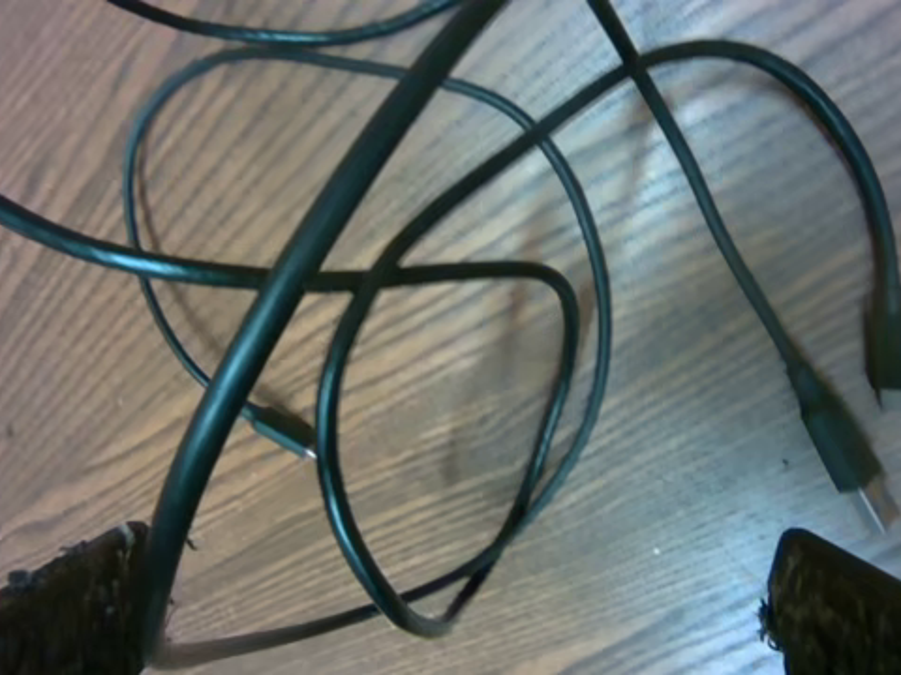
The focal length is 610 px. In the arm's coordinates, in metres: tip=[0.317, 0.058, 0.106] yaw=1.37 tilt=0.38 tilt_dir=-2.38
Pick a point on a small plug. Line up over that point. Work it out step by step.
Small plug: at (892, 329)
Going straight down, the gripper lands at: (587, 369)
Error right in the image ≈ 0.084 m
Error up in the image ≈ 0.020 m
Image right, in the arm's axes = (cos(yaw), sin(yaw)) = (cos(1.37), sin(1.37)) = (0.199, 0.980)
Image up, in the arm's axes = (-sin(yaw), cos(yaw)) = (-0.980, 0.199)
Move = error right × image right + error up × image up = 0.084 × (0.199, 0.980) + 0.020 × (-0.980, 0.199) = (-0.003, 0.086) m
Target = tip + move = (0.317, 0.058) + (-0.003, 0.086) = (0.314, 0.144) m
Distance to move = √((-0.003)² + 0.086²) = 0.086 m
Already lined up (within 0.02 m)? 0.086 ≥ 0.02, so no
